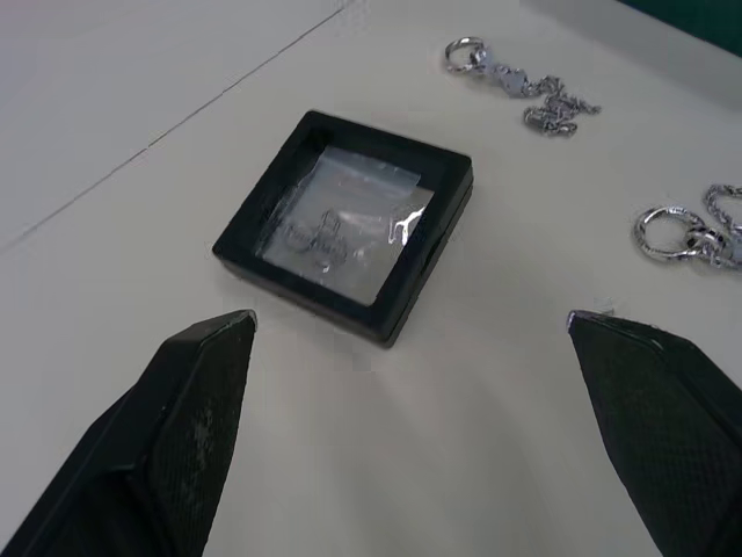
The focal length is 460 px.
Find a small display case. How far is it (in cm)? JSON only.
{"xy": [343, 226], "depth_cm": 17.2}
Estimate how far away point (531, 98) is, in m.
0.183
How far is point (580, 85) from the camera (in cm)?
18.0
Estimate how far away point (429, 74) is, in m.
0.198
